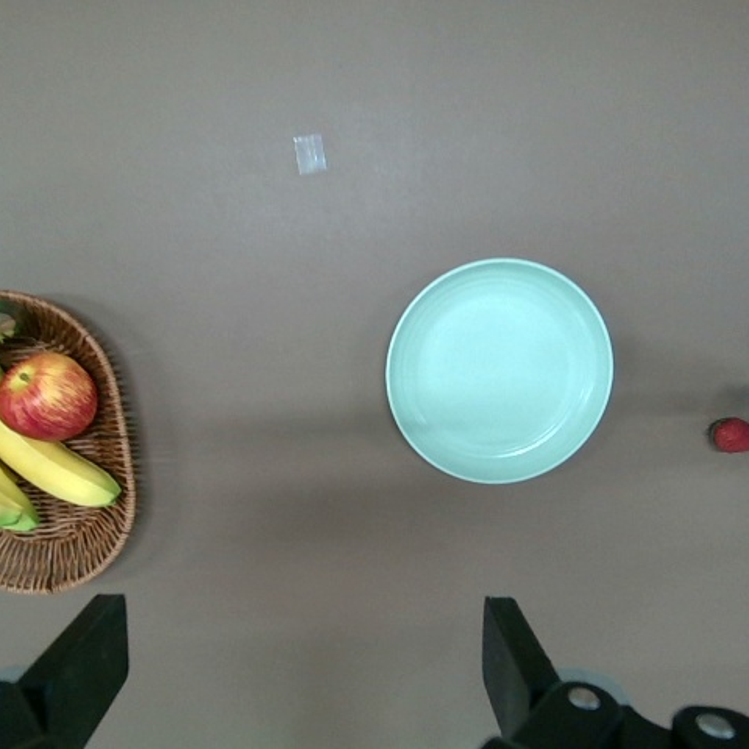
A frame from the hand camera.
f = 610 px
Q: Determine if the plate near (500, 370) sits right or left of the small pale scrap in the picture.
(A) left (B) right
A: (B)
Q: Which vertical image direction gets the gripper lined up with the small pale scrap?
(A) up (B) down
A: (A)
